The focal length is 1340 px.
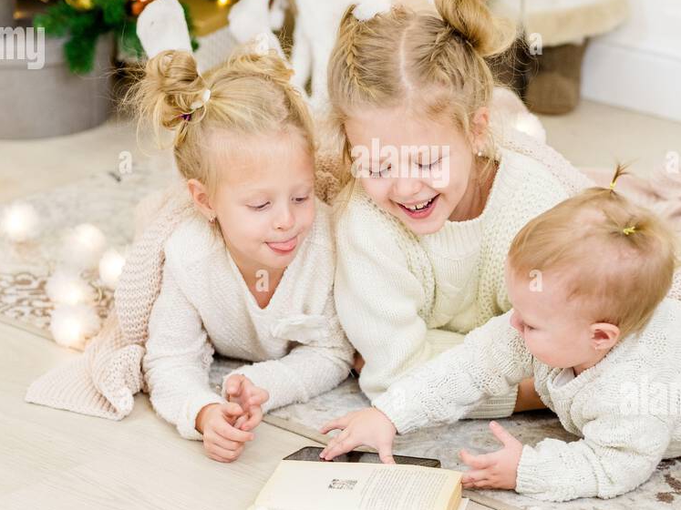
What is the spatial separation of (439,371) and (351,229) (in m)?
0.23

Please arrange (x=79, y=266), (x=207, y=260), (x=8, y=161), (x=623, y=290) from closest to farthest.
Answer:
(x=623, y=290), (x=207, y=260), (x=79, y=266), (x=8, y=161)

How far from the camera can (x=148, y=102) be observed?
1795 mm

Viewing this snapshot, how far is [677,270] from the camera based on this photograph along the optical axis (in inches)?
68.1

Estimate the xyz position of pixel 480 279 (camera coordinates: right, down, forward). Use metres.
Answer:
(0.20, 0.03, 1.90)

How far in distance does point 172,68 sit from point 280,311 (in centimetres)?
37

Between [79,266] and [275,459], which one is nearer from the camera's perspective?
[275,459]

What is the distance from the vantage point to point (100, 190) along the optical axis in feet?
8.69

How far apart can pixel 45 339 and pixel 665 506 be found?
0.99 metres

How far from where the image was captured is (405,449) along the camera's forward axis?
5.88 ft

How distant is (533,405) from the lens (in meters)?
1.86

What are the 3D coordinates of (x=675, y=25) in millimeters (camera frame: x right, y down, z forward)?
(768, -525, 3034)

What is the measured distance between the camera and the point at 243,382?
1.78 meters

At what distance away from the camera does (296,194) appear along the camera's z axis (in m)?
1.78

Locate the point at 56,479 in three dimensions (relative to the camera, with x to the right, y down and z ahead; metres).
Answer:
(-0.36, 0.29, 1.74)

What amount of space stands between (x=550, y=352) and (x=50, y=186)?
138 centimetres

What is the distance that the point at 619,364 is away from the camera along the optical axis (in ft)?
5.32

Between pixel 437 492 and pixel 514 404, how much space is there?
0.32 metres

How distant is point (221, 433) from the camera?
1.75m

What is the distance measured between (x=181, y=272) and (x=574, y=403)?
0.58 m

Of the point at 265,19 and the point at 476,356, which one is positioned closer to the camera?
the point at 476,356

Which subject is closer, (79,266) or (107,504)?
(107,504)

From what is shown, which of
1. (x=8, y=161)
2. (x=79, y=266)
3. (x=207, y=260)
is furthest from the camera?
(x=8, y=161)
